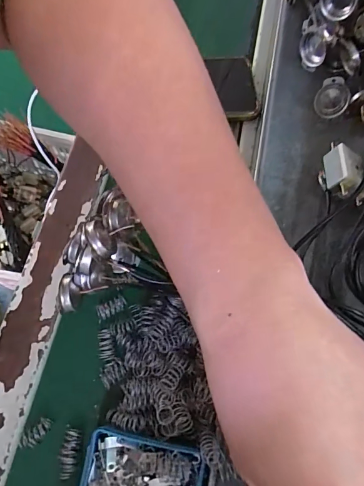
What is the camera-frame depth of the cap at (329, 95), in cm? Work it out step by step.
Edges: (332, 76), (332, 118)
Real size across the view ≈ 3.6 cm
Apparent size = 118 − 76 = 42 px
Focal length ≈ 360 px
Distance = focal length × real size / apparent size = 360 × 3.6 / 42 = 30.9 cm
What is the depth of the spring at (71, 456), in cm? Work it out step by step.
Edges: (74, 427), (63, 481)
Real size across the view ≈ 3.5 cm
Apparent size = √((74 − 63)² + (481 − 427)²) = 55 px
Distance = focal length × real size / apparent size = 360 × 3.5 / 55 = 22.9 cm
